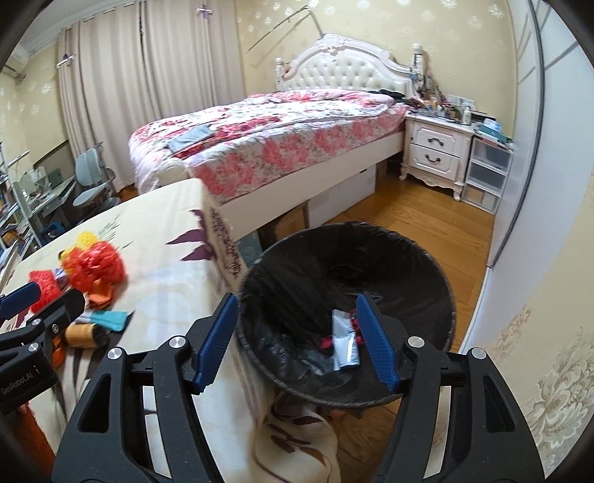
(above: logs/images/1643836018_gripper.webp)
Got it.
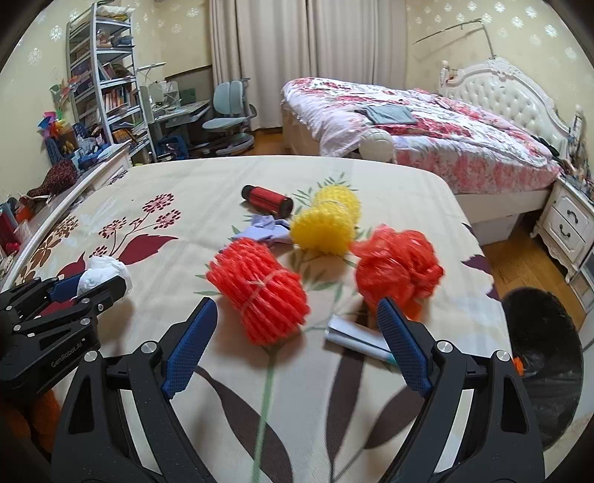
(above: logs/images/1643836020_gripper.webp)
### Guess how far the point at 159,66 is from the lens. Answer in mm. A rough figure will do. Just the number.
1399

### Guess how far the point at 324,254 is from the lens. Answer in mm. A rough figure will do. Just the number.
207

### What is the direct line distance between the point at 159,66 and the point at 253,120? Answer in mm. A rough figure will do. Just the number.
1387

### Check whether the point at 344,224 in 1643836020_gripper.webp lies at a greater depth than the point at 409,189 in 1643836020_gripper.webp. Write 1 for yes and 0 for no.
0

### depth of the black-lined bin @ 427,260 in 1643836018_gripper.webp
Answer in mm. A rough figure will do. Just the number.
285

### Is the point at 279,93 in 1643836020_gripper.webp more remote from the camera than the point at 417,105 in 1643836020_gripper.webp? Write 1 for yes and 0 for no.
1

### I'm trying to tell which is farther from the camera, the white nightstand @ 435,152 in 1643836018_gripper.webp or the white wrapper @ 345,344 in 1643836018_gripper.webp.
white nightstand

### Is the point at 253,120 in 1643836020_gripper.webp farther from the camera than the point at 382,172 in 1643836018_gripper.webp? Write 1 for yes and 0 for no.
1

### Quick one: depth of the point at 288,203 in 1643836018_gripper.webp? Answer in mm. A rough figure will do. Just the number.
1007

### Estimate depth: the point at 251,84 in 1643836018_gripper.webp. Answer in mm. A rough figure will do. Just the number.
2797

